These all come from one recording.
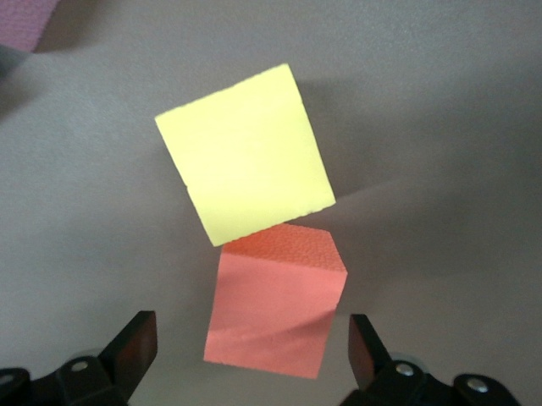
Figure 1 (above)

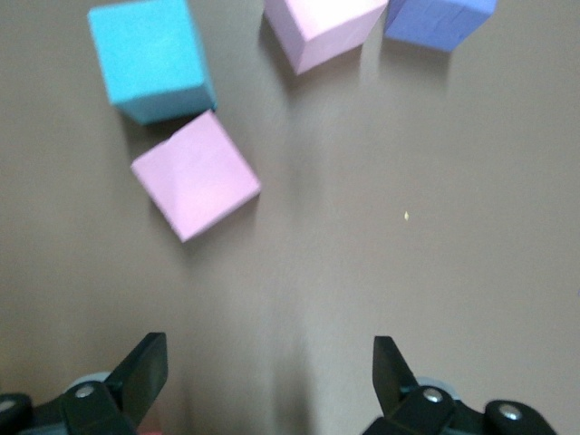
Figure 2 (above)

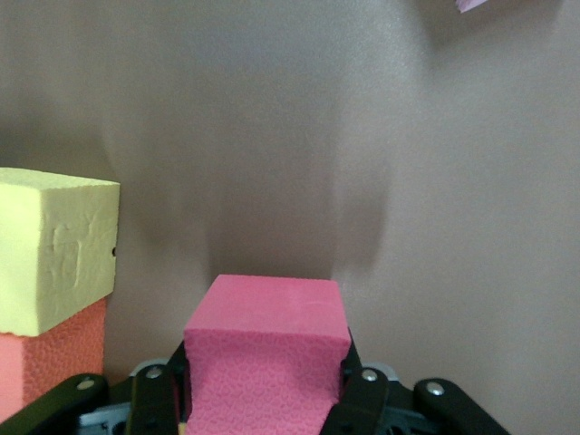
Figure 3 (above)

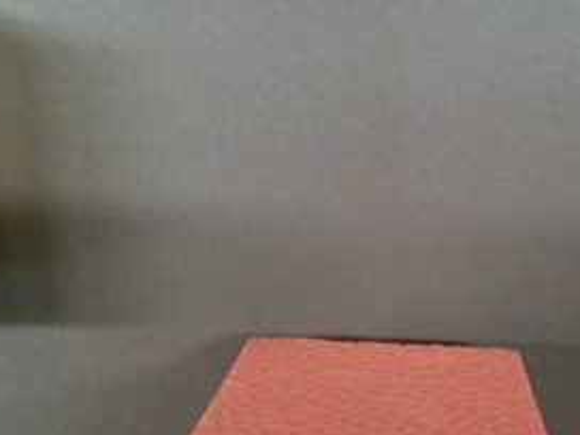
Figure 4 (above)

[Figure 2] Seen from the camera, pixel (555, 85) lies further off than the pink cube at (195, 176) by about 3 in.
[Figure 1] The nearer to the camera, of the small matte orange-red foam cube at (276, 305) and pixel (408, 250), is the small matte orange-red foam cube at (276, 305).
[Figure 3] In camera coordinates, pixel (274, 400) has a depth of 5 in.
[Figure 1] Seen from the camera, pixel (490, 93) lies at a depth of 7 in.
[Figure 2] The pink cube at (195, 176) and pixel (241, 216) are 3 in apart.
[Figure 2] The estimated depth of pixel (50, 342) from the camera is 11 in.
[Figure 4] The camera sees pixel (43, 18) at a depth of 8 in.
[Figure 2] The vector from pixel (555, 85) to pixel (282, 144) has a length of 10 in.
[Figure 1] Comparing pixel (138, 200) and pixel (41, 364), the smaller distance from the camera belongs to pixel (138, 200).
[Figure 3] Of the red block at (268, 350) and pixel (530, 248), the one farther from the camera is pixel (530, 248).
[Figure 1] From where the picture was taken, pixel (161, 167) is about 8 in away.
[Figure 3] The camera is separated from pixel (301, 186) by 7 in.
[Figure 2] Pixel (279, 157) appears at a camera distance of 11 in.
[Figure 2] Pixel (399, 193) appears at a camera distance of 12 in.
